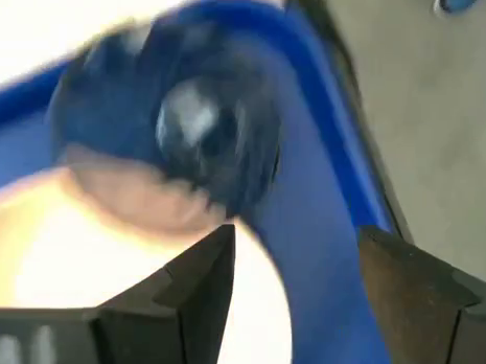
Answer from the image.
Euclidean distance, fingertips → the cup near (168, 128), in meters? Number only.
0.157
